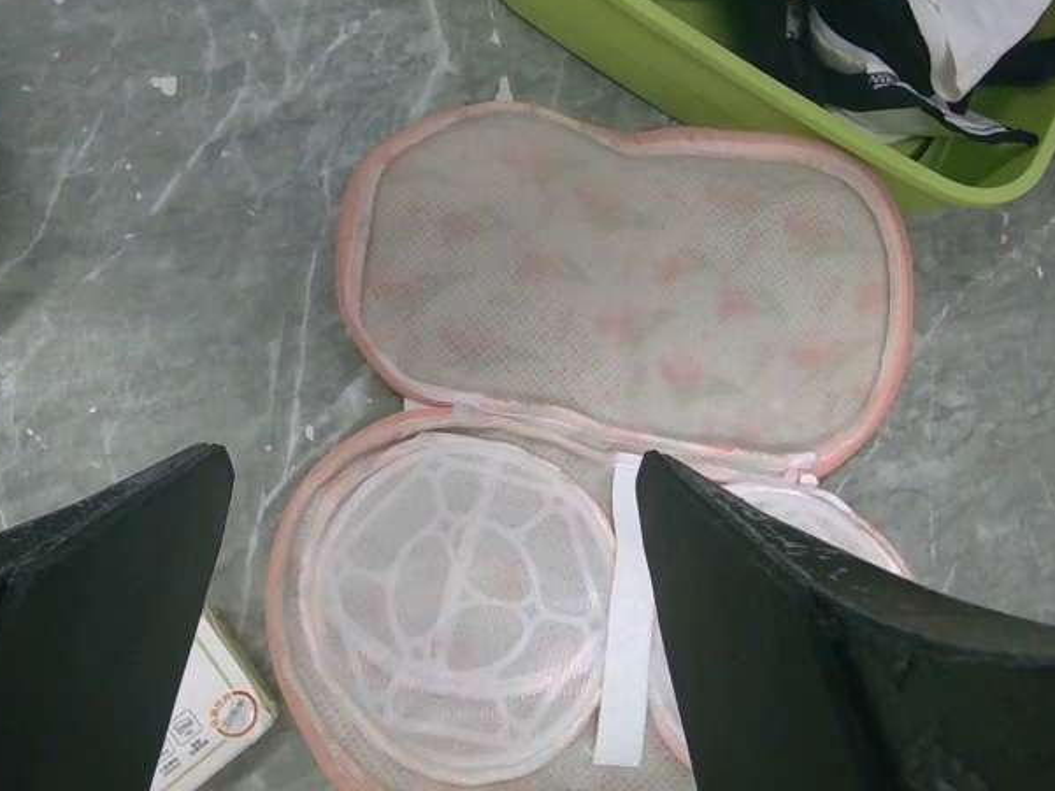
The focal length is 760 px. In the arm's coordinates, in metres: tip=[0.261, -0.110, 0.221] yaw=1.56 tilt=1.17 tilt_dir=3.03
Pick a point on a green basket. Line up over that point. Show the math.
Green basket: at (643, 23)
Going straight down, the gripper lands at: (347, 528)
Error right in the image ≈ 0.124 m
Error up in the image ≈ 0.237 m
Image right, in the arm's axes = (cos(yaw), sin(yaw)) = (cos(1.56), sin(1.56)) = (0.011, 1.000)
Image up, in the arm's axes = (-sin(yaw), cos(yaw)) = (-1.000, 0.011)
Move = error right * image right + error up * image up = 0.124 * (0.011, 1.000) + 0.237 * (-1.000, 0.011) = (-0.236, 0.127) m
Goal = tip + move = (0.261, -0.110) + (-0.236, 0.127) = (0.025, 0.017) m
Length of the move = sqrt((-0.236)^2 + 0.127^2) = 0.268 m
Lined up already (within 0.02 m)? 0.268 >= 0.02, so no
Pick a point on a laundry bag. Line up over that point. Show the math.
Laundry bag: at (622, 292)
Going straight down, the gripper lands at: (347, 528)
Error right in the image ≈ 0.143 m
Error up in the image ≈ 0.130 m
Image right, in the arm's axes = (cos(yaw), sin(yaw)) = (cos(1.56), sin(1.56)) = (0.011, 1.000)
Image up, in the arm's axes = (-sin(yaw), cos(yaw)) = (-1.000, 0.011)
Move = error right * image right + error up * image up = 0.143 * (0.011, 1.000) + 0.130 * (-1.000, 0.011) = (-0.128, 0.144) m
Goal = tip + move = (0.261, -0.110) + (-0.128, 0.144) = (0.133, 0.034) m
Length of the move = sqrt((-0.128)^2 + 0.144^2) = 0.193 m
Lined up already (within 0.02 m)? 0.193 >= 0.02, so no
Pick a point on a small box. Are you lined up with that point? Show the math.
Small box: at (225, 711)
Going straight down, the gripper lands at: (347, 528)
Error right in the image ≈ -0.044 m
Error up in the image ≈ -0.071 m
Image right, in the arm's axes = (cos(yaw), sin(yaw)) = (cos(1.56), sin(1.56)) = (0.011, 1.000)
Image up, in the arm's axes = (-sin(yaw), cos(yaw)) = (-1.000, 0.011)
Move = error right * image right + error up * image up = -0.044 * (0.011, 1.000) + (-0.071) * (-1.000, 0.011) = (0.071, -0.045) m
Goal = tip + move = (0.261, -0.110) + (0.071, -0.045) = (0.332, -0.155) m
Length of the move = sqrt(0.071^2 + (-0.045)^2) = 0.084 m
Lined up (within 0.02 m)? 0.084 >= 0.02, so no
